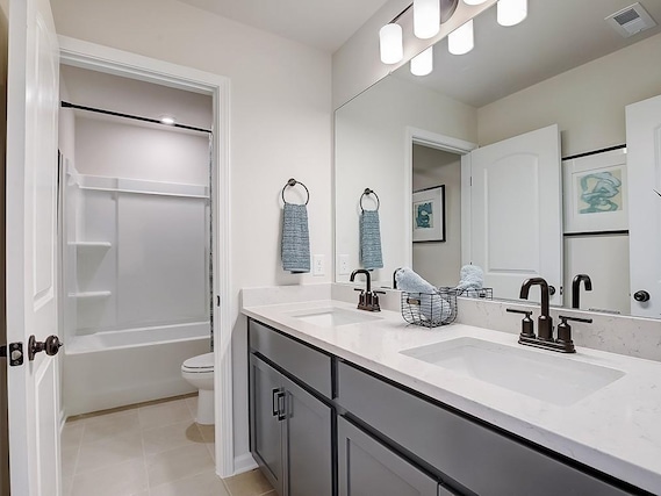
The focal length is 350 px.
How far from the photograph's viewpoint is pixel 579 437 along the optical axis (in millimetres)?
532

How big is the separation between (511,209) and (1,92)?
72.1 inches

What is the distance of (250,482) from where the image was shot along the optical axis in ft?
5.76

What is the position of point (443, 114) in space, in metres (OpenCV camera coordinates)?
(0.50, -0.60, 1.58)

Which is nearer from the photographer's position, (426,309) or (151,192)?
(426,309)

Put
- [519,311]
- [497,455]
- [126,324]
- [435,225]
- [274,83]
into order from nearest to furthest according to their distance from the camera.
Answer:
[497,455] < [519,311] < [435,225] < [274,83] < [126,324]

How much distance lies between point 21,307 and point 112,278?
2516 millimetres

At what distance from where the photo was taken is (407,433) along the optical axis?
2.74ft

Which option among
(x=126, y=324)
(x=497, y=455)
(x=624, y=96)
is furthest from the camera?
(x=126, y=324)

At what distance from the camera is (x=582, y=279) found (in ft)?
3.53

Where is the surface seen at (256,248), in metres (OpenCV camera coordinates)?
(-0.40, 0.00, 1.93)

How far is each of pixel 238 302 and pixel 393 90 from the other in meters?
1.37

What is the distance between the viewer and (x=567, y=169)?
3.68 feet

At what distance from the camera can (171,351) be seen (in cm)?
276

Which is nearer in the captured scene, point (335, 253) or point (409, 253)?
point (409, 253)

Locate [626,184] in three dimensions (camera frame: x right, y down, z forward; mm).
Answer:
(836, -180, 989)

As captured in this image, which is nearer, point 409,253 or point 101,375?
point 409,253

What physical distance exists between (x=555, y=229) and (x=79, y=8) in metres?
2.11

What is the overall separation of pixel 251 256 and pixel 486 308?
1.19 meters

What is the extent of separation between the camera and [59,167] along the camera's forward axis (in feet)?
7.74

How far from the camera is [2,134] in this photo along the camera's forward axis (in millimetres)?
1230

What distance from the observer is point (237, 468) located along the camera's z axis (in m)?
1.83

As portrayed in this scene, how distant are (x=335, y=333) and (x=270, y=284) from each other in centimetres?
82
